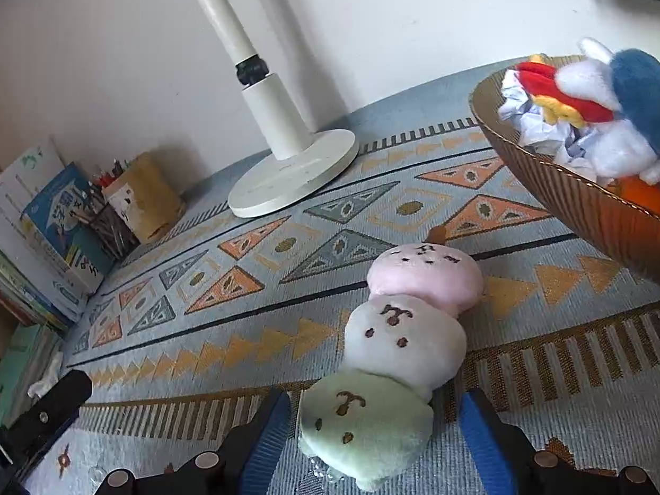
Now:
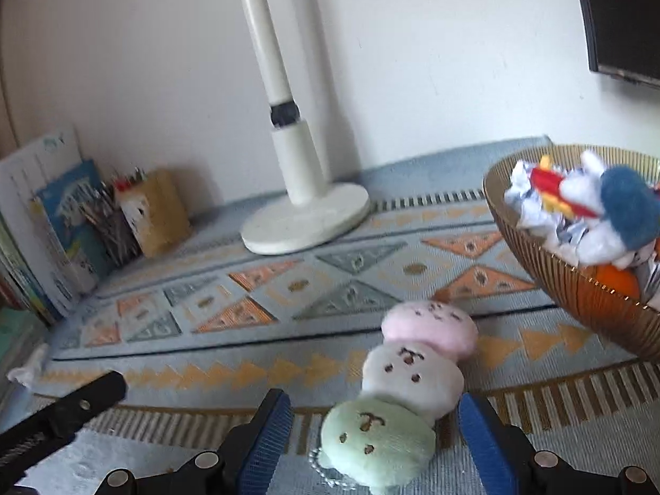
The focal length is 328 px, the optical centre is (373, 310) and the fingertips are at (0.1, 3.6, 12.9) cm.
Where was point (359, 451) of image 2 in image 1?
[337, 441]
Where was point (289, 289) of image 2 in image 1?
[276, 251]
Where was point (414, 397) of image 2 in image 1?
[402, 366]
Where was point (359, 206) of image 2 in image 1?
[345, 150]
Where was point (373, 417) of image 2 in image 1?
[352, 396]
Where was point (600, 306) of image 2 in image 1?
[630, 231]
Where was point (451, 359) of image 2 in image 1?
[449, 311]
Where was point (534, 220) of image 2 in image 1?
[537, 136]
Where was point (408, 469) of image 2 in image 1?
[397, 459]
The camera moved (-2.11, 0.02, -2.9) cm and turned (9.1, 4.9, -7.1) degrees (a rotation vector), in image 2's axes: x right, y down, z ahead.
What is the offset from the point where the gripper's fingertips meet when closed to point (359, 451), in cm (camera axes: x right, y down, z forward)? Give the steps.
Same point in image 1: (337, 441)
Lens distortion: small
With the camera's turn undone = (337, 441) rotated by (-9.1, -4.9, 7.1) degrees = (283, 501)
Disparity in x = 283 - 359 = -76 px
Pixels from centre = 283 - 373 = -90 px
Depth = (focal length * move right - pixels from centre * move ahead) / disparity = (328 * (-2.11) - (-90) * (-2.9)) / (-76) = (-692.08 - 261) / (-76) = -953.08 / (-76) = 12.5 cm
Right of the camera ≈ -0.5 cm
Down from the camera ≈ 5.8 cm
Offset = (right, down, depth) - fingertips = (-0.5, 5.8, 12.5) - (0.1, 3.6, 12.9) = (-0.6, 2.2, -0.4) cm
If I closed now, would that point be between the fingertips? no
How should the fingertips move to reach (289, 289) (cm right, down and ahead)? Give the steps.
Same point in image 1: (276, 251)
Lens distortion: small
With the camera's turn undone = (276, 251) rotated by (-9.1, -4.9, 7.1) degrees = (252, 289)
Disparity in x = 252 - 289 = -37 px
Pixels from centre = 252 - 373 = -121 px
Depth = (focal length * move right - pixels from centre * move ahead) / disparity = (328 * (-2.11) - (-121) * (-2.9)) / (-37) = (-692.08 - 350.9) / (-37) = -1042.98 / (-37) = 28.2 cm
Right of the camera ≈ -7.4 cm
Down from the camera ≈ -1.9 cm
Offset = (right, down, depth) - fingertips = (-7.4, -1.9, 28.2) - (0.1, 3.6, 12.9) = (-7.5, -5.5, 15.3) cm
If I closed now, would that point be between the fingertips? no
